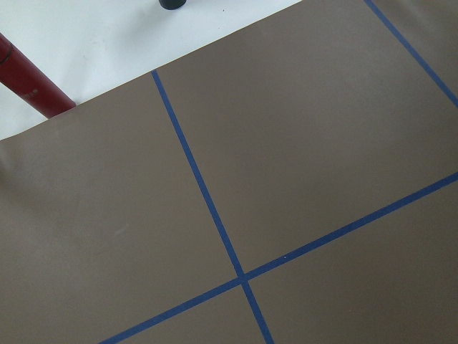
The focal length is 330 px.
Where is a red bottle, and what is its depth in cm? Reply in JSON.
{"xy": [29, 82], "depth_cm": 54.8}
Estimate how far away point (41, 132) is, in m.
0.589
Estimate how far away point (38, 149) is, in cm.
57.8
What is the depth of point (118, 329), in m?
0.458
